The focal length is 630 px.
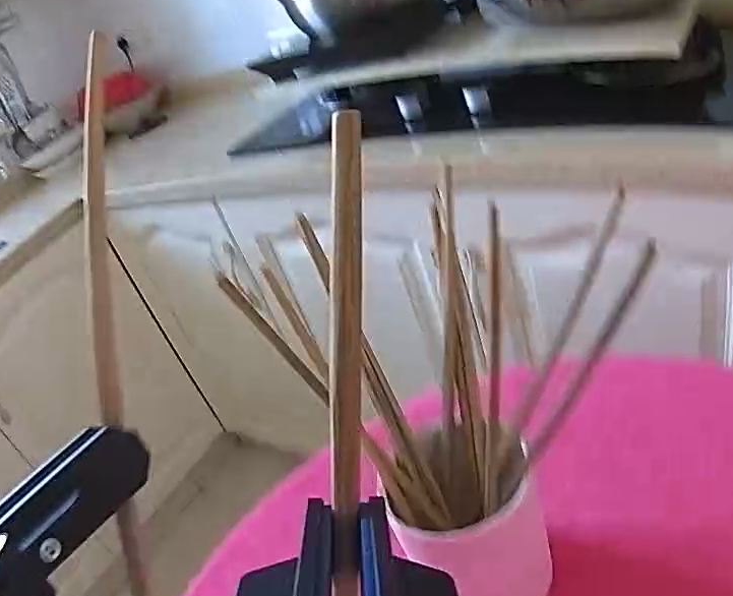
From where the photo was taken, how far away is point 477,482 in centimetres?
30.8

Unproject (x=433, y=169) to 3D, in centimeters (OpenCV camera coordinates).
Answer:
(7.4, -14.3, 68.4)

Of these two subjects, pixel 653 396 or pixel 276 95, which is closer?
pixel 653 396

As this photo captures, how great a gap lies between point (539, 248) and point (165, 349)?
939mm

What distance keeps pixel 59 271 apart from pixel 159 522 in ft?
2.112

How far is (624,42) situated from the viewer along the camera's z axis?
1.987 feet

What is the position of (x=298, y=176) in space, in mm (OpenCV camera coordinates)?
(-87, -159, 804)

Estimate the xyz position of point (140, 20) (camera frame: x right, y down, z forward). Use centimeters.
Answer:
(-61.3, -78.2, 154.3)

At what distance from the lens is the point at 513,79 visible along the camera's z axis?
779 mm

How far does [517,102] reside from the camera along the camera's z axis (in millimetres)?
737

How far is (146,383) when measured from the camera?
1.315 m

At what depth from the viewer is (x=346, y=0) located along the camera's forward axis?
820 millimetres

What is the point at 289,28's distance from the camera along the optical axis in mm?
1345

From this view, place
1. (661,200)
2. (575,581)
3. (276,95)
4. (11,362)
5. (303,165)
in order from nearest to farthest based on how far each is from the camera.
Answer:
1. (575,581)
2. (661,200)
3. (303,165)
4. (11,362)
5. (276,95)

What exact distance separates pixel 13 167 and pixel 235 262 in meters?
0.938

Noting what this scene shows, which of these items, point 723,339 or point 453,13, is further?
point 453,13

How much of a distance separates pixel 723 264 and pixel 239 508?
1171 millimetres

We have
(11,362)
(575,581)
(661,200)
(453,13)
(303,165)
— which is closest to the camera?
(575,581)

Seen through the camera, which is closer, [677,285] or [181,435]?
[677,285]

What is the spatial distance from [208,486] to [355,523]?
1466 mm

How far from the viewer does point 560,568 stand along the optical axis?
0.332 metres

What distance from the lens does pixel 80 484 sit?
0.425 ft

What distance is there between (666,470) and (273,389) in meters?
0.957
